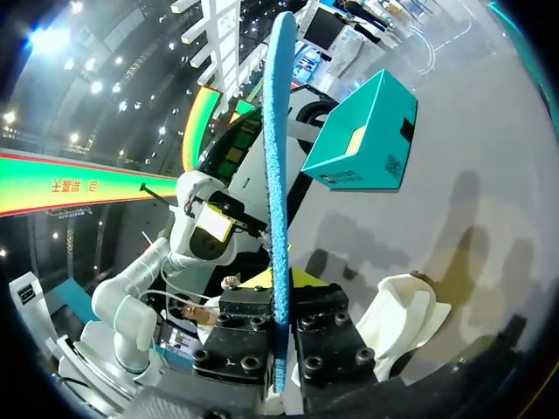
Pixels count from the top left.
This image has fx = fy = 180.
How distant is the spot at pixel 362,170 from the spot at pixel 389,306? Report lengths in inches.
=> roughly 11.7 inches
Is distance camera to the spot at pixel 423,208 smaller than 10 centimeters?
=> no
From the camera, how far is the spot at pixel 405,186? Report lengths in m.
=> roughly 0.342 meters
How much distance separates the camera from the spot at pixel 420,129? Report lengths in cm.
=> roughly 34.3 centimeters
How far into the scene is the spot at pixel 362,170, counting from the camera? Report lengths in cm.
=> roughly 38.7 centimeters
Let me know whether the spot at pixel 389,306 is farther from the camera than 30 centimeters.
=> no
